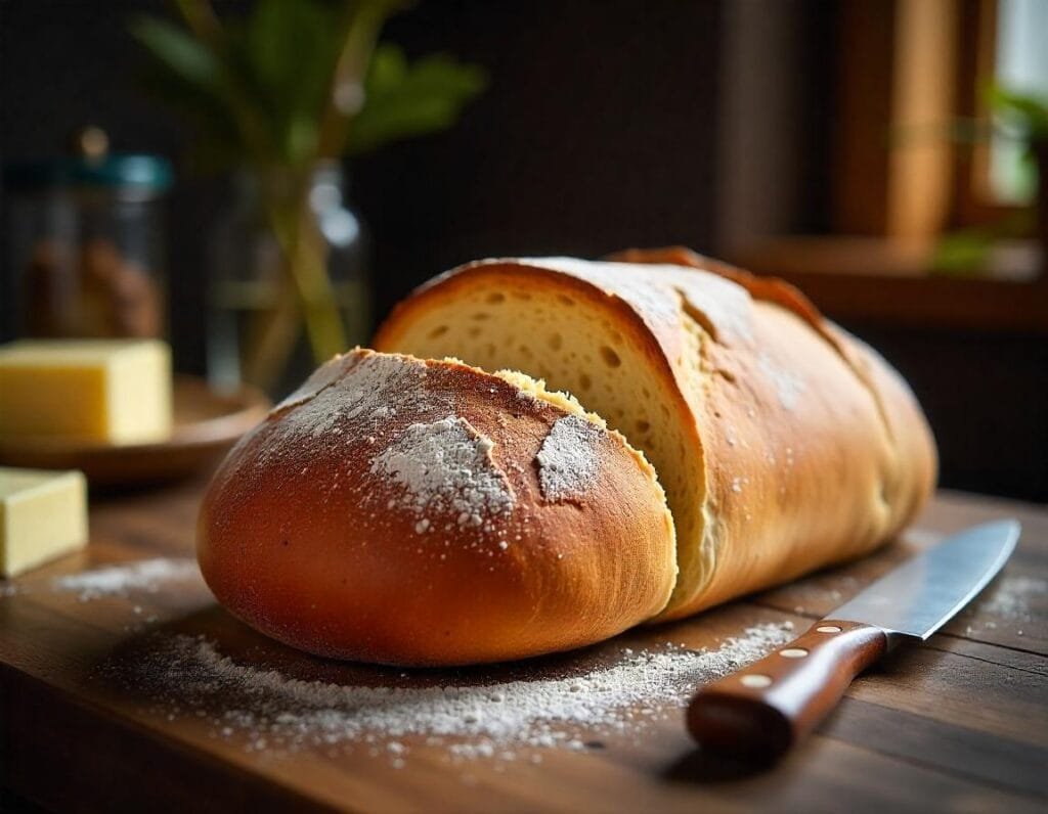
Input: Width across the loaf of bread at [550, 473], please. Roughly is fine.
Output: ~123 mm
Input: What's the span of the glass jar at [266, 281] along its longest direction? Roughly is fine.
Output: ~147 mm
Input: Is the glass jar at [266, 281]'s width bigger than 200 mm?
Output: no
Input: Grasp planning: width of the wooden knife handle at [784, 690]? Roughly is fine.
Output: ~24 mm
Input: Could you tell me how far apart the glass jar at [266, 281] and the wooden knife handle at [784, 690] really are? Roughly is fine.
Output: ~677 mm
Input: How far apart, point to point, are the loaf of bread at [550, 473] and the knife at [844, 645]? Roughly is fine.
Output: ~102 mm
